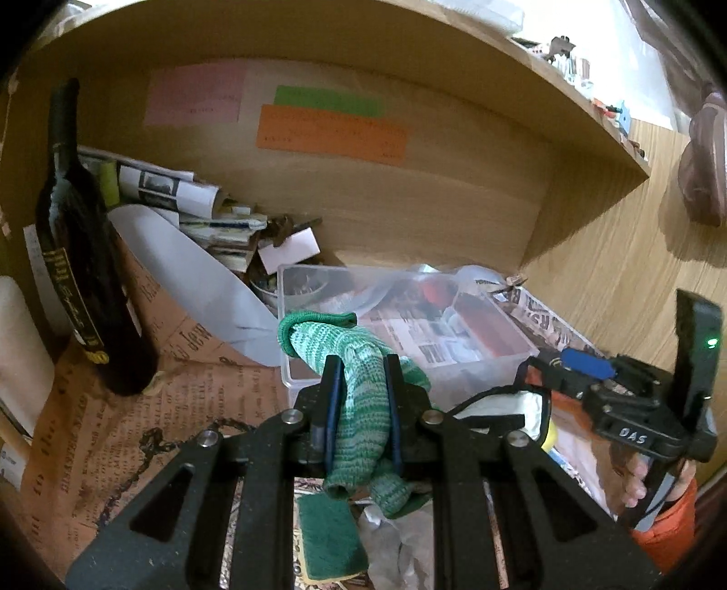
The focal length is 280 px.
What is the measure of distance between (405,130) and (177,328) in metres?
0.373

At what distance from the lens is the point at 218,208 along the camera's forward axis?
0.285m

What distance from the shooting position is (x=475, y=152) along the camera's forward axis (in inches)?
15.02

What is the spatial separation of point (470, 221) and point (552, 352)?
0.269 meters

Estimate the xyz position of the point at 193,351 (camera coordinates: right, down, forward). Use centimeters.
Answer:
(-16.0, 5.4, 22.6)

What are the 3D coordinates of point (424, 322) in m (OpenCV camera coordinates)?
(0.088, 0.041, 0.391)

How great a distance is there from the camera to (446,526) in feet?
0.130

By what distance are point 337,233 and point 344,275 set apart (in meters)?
0.113

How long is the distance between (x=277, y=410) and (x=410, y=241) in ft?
1.083

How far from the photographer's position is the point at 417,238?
0.447 meters

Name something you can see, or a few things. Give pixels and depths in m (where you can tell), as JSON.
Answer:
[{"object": "green knitted glove", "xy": [358, 400], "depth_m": 0.088}, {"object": "clear plastic box", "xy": [477, 363]}, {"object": "green sponge", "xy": [329, 535]}]

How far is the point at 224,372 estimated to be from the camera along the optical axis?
24.0 centimetres

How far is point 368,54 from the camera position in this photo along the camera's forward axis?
8.50 inches

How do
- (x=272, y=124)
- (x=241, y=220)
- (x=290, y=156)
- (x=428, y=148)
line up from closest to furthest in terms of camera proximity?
(x=241, y=220) < (x=272, y=124) < (x=290, y=156) < (x=428, y=148)

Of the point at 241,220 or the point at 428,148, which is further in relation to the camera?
the point at 428,148

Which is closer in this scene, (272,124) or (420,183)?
(272,124)

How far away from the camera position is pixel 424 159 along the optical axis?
375mm

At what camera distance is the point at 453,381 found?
230 millimetres
